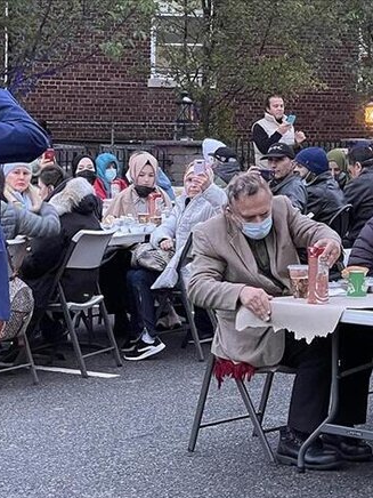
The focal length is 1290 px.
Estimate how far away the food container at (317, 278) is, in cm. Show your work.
Edge pixels: (318, 248), (317, 303)
Physical span ≈ 26.4 cm
Apparent span = √((318 − 317)² + (303 − 248)²) = 55 px
Distance from the camera = focal length × physical span ÷ apparent span = 1290 × 26.4 ÷ 55 = 619.2 cm
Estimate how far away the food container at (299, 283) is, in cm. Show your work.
Edge pixels: (298, 264), (298, 298)
Physical span ≈ 16.4 cm
Apparent span = 298 − 264 = 34 px
Distance from the camera = focal length × physical span ÷ apparent span = 1290 × 16.4 ÷ 34 = 622.2 cm
